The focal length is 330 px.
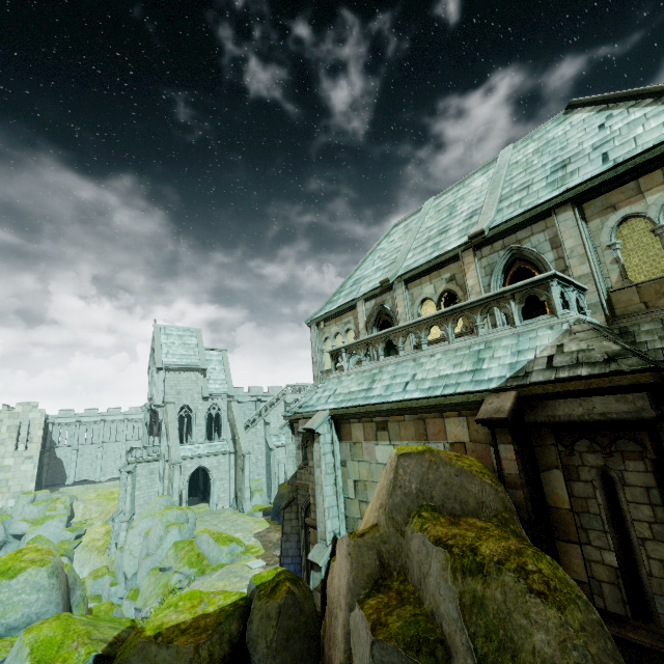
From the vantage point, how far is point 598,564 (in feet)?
20.2

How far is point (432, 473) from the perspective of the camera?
6559mm

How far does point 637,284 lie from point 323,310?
14615mm

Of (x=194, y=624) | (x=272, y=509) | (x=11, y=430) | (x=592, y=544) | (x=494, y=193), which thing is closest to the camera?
(x=592, y=544)

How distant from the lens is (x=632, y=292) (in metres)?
8.55

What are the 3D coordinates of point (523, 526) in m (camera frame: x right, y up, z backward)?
(3.78, -3.84, -6.55)

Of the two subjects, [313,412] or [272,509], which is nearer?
[313,412]

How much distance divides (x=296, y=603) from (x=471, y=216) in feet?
46.0

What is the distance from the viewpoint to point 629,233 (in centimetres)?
1873

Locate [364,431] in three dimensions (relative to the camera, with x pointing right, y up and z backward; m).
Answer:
(1.11, -3.37, -11.30)

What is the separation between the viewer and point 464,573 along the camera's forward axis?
4.63 meters

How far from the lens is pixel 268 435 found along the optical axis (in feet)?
141

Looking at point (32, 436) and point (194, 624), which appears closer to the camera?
point (194, 624)

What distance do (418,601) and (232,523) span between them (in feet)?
99.6

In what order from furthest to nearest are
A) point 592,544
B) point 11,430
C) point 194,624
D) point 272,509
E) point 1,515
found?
1. point 11,430
2. point 1,515
3. point 272,509
4. point 194,624
5. point 592,544

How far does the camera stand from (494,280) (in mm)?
11391

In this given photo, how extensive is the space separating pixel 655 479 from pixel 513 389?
101 inches

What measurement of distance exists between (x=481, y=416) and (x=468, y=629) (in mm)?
3775

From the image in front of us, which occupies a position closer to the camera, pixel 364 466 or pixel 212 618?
pixel 212 618

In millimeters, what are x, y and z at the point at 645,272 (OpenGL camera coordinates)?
(17045, 3240, -18031)

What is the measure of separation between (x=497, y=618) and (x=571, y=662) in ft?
2.52

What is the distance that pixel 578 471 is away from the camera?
21.4 ft

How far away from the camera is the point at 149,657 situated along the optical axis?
22.3 feet
